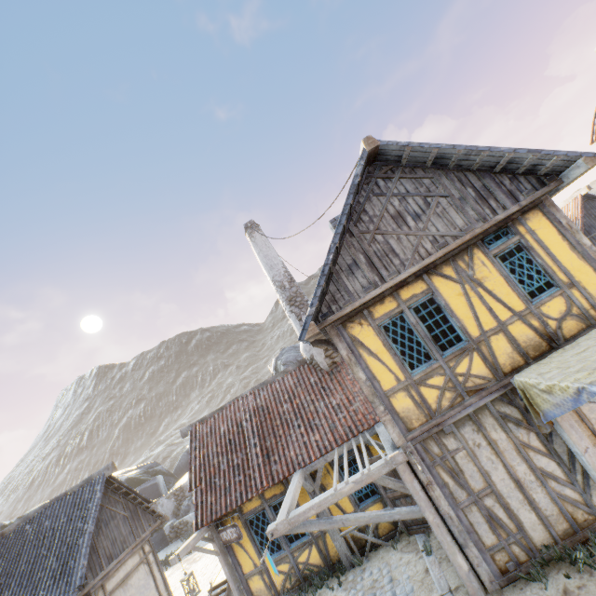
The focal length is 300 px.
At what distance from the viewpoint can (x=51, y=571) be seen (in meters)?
9.53

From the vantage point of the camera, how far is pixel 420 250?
671 centimetres

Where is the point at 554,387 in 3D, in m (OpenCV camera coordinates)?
(4.18, 1.47, 4.86)

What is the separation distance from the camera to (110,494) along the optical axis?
38.0 feet

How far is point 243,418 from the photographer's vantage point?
11.2 metres

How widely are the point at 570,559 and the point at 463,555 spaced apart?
1769 millimetres

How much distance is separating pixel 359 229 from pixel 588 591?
7468mm

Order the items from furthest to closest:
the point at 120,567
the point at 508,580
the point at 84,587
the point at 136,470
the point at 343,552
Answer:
the point at 136,470, the point at 120,567, the point at 84,587, the point at 343,552, the point at 508,580

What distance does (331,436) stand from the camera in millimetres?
9180

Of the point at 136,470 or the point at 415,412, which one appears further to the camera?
the point at 136,470

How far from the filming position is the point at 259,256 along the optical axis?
12836 millimetres

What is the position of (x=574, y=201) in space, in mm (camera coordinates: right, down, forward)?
(15578, -5438, 16812)

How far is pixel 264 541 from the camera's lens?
911cm

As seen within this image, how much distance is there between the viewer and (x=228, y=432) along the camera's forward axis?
11062mm

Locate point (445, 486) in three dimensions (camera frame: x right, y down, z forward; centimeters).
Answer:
(299, 382, 604)

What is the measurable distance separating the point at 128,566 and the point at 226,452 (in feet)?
18.2

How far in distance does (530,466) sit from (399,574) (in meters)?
4.24

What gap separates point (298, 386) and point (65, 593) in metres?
9.06

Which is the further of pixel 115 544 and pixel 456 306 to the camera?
pixel 115 544

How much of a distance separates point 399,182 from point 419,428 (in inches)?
218

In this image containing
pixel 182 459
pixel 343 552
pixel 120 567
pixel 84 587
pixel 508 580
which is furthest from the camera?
pixel 182 459

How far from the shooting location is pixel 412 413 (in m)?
6.37

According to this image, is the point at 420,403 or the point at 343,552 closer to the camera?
the point at 420,403
